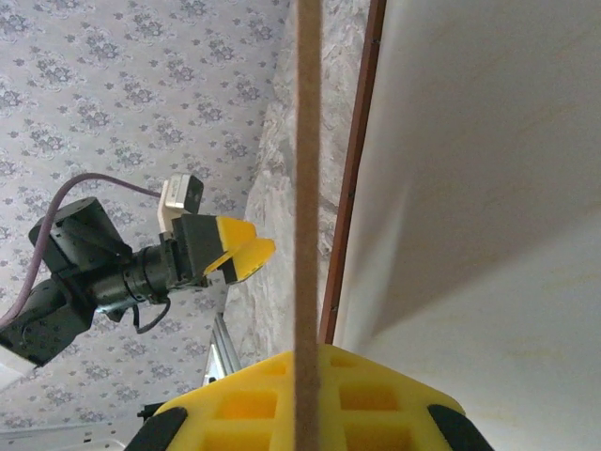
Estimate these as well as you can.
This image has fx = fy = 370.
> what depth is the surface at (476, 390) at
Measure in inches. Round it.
9
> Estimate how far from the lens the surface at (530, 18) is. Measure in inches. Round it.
9
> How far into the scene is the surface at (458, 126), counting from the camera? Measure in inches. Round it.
10
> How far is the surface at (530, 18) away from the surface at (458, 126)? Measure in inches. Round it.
3
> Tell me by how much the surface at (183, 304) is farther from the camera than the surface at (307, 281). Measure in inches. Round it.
29
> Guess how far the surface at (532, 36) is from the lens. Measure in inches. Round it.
9
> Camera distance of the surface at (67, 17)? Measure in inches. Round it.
23
